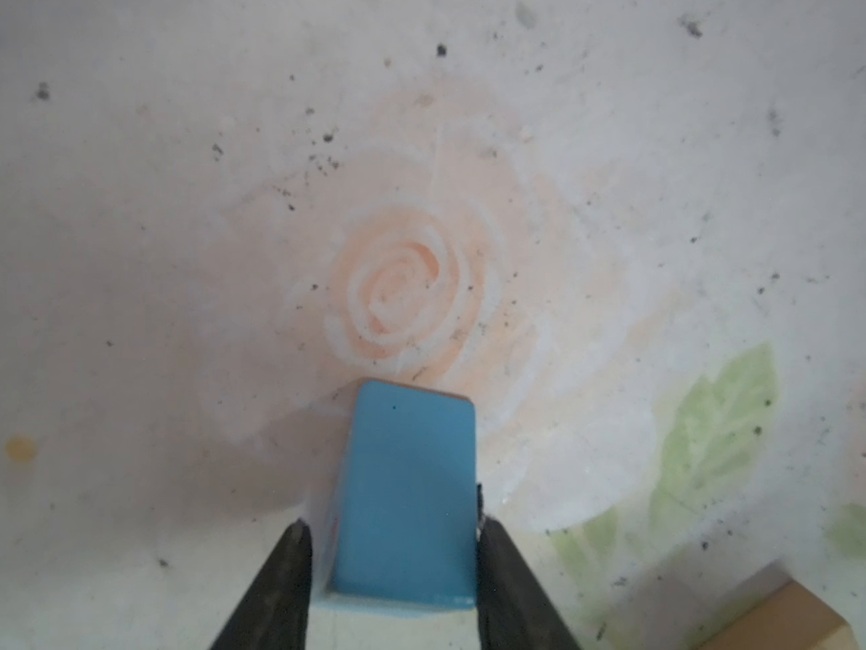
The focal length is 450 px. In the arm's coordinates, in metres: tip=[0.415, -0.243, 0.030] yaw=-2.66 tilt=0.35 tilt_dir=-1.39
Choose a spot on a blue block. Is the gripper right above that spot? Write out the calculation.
Blue block: pixel (405, 508)
Spot straight below the gripper: (392, 554)
Offset right in the image ~ 0.002 m
Offset up in the image ~ 0.012 m
Image right, in the arm's axes = (cos(yaw), sin(yaw)) = (cos(-2.66), sin(-2.66)) = (-0.886, -0.463)
Image up, in the arm's axes = (-sin(yaw), cos(yaw)) = (0.463, -0.886)
Move = offset right * image right + offset up * image up = 0.002 * (-0.886, -0.463) + 0.012 * (0.463, -0.886) = (0.004, -0.012) m
New position = tip + move = (0.415, -0.243) + (0.004, -0.012) = (0.419, -0.255) m
Length of the move = sqrt(0.004**2 + (-0.012)**2) = 0.013 m
Lined up (within 0.02 m)? 0.013 < 0.02, so yes
